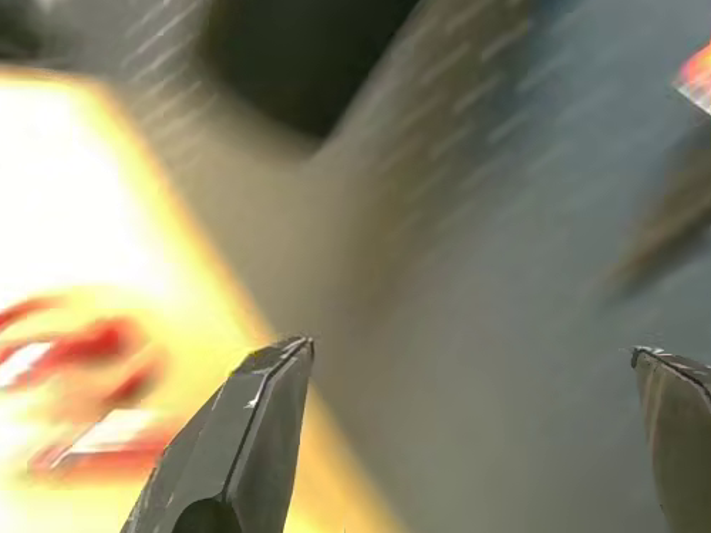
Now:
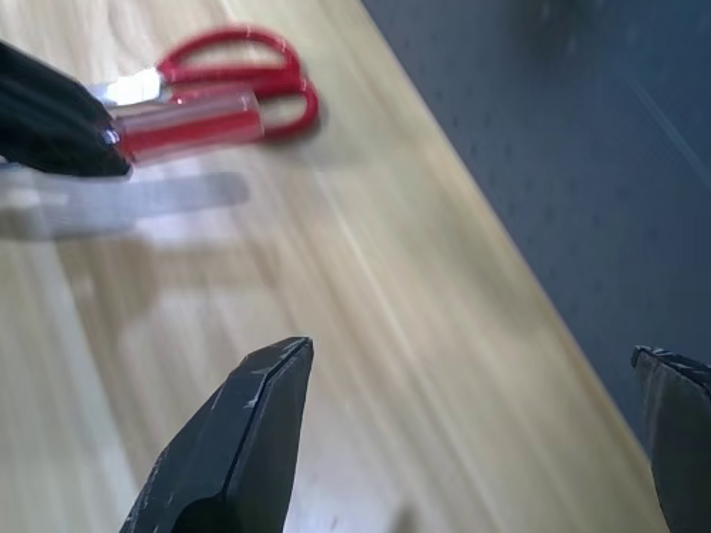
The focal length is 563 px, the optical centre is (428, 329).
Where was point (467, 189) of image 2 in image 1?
[311, 449]
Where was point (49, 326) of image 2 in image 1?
out of view
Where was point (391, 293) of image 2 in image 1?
out of view
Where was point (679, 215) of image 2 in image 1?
[506, 485]
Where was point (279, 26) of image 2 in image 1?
[119, 297]
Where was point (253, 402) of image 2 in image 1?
on the gripper
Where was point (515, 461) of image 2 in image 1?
out of view
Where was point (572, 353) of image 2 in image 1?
out of view
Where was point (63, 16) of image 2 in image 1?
out of view
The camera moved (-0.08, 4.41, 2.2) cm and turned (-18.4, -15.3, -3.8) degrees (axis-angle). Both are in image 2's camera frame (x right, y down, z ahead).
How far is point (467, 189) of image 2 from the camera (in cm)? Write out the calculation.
Match in image 1: (311, 449)
Lens distortion: small
Without the rotation = (311, 449) rotated by (18.4, 15.3, 3.8) degrees = (463, 262)
Shift in y = 262 - 189 = 73 px
Pixels from centre = 262 - 329 = -67 px
Depth = (focal length * move down - pixels from centre * move ahead) / shift = (563 * 4.41 - (-67) * 2.2) / 73 = (2482.83 - (-147.4)) / 73 = 2630.23 / 73 = 36.0 cm
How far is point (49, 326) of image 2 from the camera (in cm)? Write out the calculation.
Match in image 1: out of view, so can't triangulate
Estimated depth ≈ 24.3 cm
